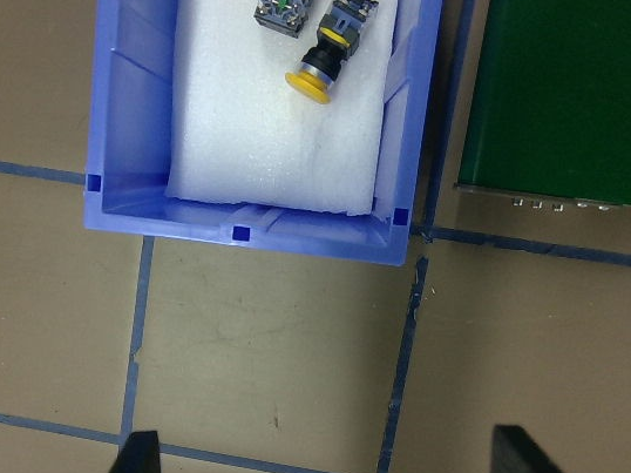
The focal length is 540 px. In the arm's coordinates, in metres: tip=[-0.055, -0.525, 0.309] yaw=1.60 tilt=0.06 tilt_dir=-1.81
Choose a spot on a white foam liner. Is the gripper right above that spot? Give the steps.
White foam liner: pixel (277, 149)
Spot straight below the gripper: (317, 277)
Offset right in the picture: about -0.031 m
Offset up in the picture: about 0.108 m
Picture right, in the arm's axes = (cos(yaw), sin(yaw)) = (cos(1.60), sin(1.60)) = (-0.029, 1.000)
Picture up, in the arm's axes = (-sin(yaw), cos(yaw)) = (-1.000, -0.029)
Move = offset right * picture right + offset up * picture up = -0.031 * (-0.029, 1.000) + 0.108 * (-1.000, -0.029) = (-0.107, -0.034) m
New position = tip + move = (-0.055, -0.525) + (-0.107, -0.034) = (-0.162, -0.559) m
Length of the move = sqrt((-0.107)^2 + (-0.034)^2) = 0.112 m
Lined up (within 0.02 m)? 0.112 >= 0.02, so no
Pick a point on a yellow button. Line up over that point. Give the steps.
Yellow button: pixel (333, 36)
Spot straight below the gripper: (317, 277)
Offset right in the picture: about 0.013 m
Offset up in the picture: about 0.183 m
Picture right, in the arm's axes = (cos(yaw), sin(yaw)) = (cos(1.60), sin(1.60)) = (-0.029, 1.000)
Picture up, in the arm's axes = (-sin(yaw), cos(yaw)) = (-1.000, -0.029)
Move = offset right * picture right + offset up * picture up = 0.013 * (-0.029, 1.000) + 0.183 * (-1.000, -0.029) = (-0.183, 0.008) m
New position = tip + move = (-0.055, -0.525) + (-0.183, 0.008) = (-0.238, -0.517) m
Length of the move = sqrt((-0.183)^2 + 0.008^2) = 0.183 m
Lined up already (within 0.02 m)? 0.183 >= 0.02, so no
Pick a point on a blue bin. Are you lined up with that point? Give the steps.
Blue bin: pixel (239, 230)
Spot straight below the gripper: (317, 277)
Offset right in the picture: about -0.048 m
Offset up in the picture: about 0.051 m
Picture right, in the arm's axes = (cos(yaw), sin(yaw)) = (cos(1.60), sin(1.60)) = (-0.029, 1.000)
Picture up, in the arm's axes = (-sin(yaw), cos(yaw)) = (-1.000, -0.029)
Move = offset right * picture right + offset up * picture up = -0.048 * (-0.029, 1.000) + 0.051 * (-1.000, -0.029) = (-0.050, -0.049) m
New position = tip + move = (-0.055, -0.525) + (-0.050, -0.049) = (-0.105, -0.574) m
Length of the move = sqrt((-0.050)^2 + (-0.049)^2) = 0.070 m
Lined up (within 0.02 m)? 0.070 >= 0.02, so no
